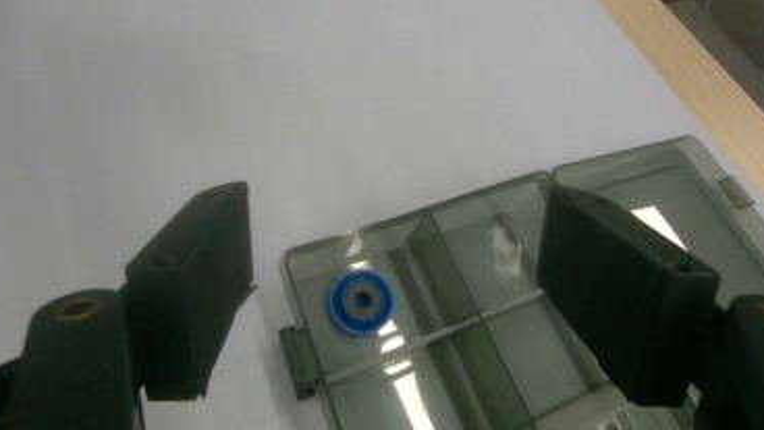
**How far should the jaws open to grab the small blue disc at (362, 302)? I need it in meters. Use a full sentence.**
The true width of the small blue disc at (362, 302) is 0.028 m.

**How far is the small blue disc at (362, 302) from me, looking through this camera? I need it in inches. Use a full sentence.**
Looking through the camera, the small blue disc at (362, 302) is about 8.1 in away.

